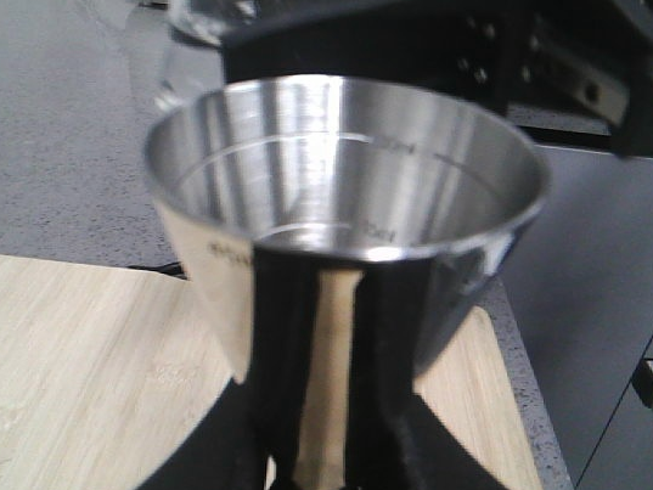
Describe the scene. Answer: A shiny metal measuring cup with markings on its inside is held up close to the camera, with dark gripper parts around it. Behind it, a light wooden board lies on a speckled grey countertop. A dark, blurry object crosses the top of the view.
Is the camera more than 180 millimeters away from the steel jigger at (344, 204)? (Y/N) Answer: N.
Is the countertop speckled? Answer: Yes, the countertop has a speckled grey surface.
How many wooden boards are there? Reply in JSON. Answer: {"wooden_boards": 1}
